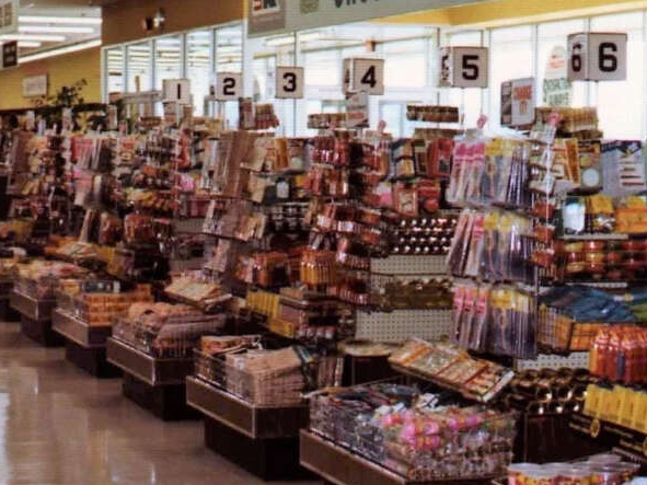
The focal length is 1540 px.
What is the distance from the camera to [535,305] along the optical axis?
5924mm

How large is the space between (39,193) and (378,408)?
936cm

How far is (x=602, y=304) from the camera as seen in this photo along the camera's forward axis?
5.85m

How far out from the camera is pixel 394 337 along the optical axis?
778cm

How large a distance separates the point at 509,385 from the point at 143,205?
5868mm

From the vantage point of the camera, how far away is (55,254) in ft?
44.9

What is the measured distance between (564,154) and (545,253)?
0.38m

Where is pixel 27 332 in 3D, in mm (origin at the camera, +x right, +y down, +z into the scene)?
(-2458, 745, 12905)

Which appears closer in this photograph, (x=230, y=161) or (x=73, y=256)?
(x=230, y=161)

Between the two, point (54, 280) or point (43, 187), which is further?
point (43, 187)

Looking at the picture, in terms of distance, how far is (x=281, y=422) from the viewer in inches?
294

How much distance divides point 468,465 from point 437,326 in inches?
73.4

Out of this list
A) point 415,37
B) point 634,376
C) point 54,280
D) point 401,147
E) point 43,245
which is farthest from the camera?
point 415,37

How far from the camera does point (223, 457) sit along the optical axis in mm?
8062

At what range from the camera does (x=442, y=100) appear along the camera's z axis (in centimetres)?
1905

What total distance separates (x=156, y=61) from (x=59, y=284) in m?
11.2

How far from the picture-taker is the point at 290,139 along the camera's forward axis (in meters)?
9.03

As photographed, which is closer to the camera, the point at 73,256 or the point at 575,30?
the point at 73,256

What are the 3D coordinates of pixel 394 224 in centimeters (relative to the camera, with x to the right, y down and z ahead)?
(35, -9, 751)

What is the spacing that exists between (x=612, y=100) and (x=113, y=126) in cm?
592

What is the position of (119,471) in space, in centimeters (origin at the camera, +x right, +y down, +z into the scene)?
(-101, 114, 773)

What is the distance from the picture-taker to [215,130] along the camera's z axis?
10.7 m

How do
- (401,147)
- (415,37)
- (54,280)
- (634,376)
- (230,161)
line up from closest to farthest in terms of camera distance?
(634,376) < (401,147) < (230,161) < (54,280) < (415,37)
